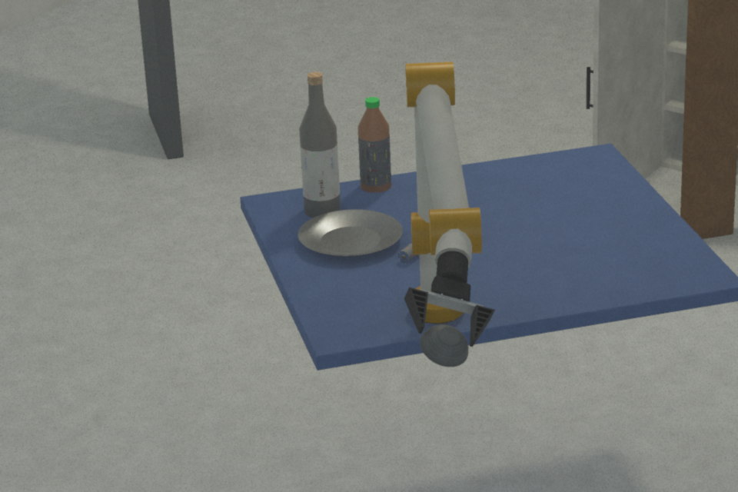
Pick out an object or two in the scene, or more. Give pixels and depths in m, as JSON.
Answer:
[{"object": "bowl", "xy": [444, 345], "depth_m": 3.027}]

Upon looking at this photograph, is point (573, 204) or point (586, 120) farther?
point (586, 120)

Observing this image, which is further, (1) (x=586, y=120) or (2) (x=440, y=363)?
(1) (x=586, y=120)

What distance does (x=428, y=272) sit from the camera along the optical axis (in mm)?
3502

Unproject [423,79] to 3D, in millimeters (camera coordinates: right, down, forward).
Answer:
(96, -292, 3377)

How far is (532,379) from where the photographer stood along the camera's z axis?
14.904 ft

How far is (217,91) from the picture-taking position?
6.247m

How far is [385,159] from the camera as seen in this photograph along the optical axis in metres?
4.018

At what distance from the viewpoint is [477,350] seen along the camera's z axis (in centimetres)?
467.7

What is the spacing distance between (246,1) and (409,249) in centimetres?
343.8

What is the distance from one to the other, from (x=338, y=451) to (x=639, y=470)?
66.6 centimetres

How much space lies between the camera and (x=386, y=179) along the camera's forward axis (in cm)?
403.8

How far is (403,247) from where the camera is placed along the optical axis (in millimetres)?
3807

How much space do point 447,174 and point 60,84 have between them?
131.30 inches

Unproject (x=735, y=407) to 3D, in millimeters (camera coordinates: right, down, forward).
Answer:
(837, 370, 4394)

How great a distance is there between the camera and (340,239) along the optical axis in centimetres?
384.2

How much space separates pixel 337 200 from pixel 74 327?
118.2 cm

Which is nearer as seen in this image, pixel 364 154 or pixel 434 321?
pixel 434 321
